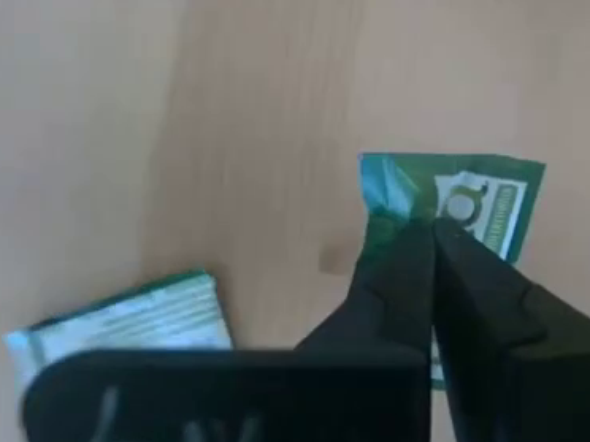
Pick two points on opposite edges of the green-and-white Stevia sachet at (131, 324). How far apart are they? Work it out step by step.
Physical size ≈ 5.4 cm
Opposite edges: (8, 348), (220, 308)
Apparent size = √((220 - 8)² + (348 - 308)²) = 216 px
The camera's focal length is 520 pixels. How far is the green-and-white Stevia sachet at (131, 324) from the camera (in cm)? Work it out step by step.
Depth = focal length × physical size / apparent size = 520 × 5.4 / 216 = 13.0 cm
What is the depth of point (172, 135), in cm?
13.4
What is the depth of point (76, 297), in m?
0.131
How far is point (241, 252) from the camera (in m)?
0.135
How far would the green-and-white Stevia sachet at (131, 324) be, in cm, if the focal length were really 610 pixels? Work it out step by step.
Depth = focal length × physical size / apparent size = 610 × 5.4 / 216 = 15.2 cm
